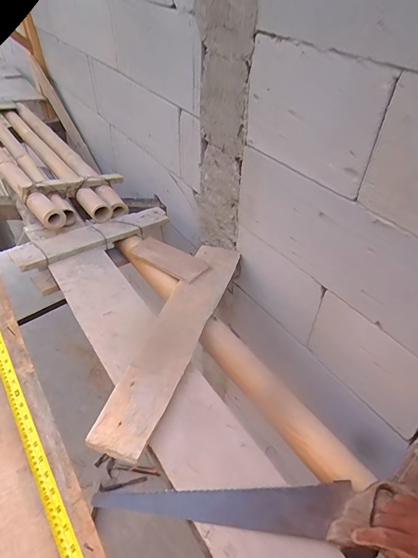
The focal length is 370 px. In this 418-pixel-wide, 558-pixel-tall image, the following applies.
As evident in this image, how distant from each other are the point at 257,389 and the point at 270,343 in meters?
0.339

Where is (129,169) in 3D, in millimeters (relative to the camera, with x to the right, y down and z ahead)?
(-300, -412, 1388)

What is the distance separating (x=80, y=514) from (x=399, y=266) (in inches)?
24.53

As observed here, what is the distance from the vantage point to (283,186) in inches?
29.94

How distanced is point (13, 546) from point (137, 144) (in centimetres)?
109.2

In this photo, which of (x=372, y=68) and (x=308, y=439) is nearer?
(x=372, y=68)

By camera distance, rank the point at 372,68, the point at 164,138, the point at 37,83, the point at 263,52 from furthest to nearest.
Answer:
the point at 37,83, the point at 164,138, the point at 263,52, the point at 372,68

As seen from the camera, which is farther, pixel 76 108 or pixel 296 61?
pixel 76 108

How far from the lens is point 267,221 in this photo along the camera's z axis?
82.6 centimetres

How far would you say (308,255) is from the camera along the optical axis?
760mm

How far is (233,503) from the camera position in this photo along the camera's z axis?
52.1 cm

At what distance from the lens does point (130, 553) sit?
169.2 centimetres

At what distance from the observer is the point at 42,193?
977mm

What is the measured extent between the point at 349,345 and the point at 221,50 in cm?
65.0

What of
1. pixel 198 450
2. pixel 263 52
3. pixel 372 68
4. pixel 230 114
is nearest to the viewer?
pixel 372 68

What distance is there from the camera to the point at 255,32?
651mm

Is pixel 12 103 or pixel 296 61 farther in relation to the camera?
pixel 12 103

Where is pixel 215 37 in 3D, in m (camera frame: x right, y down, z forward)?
(0.014, -0.483, 0.738)

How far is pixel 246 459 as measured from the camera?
575mm

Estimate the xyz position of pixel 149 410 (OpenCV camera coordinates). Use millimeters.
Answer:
(-96, 212, 596)

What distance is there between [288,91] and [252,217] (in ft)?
0.946

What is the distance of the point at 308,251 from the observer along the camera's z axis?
0.756 m

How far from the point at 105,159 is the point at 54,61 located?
54.0 centimetres
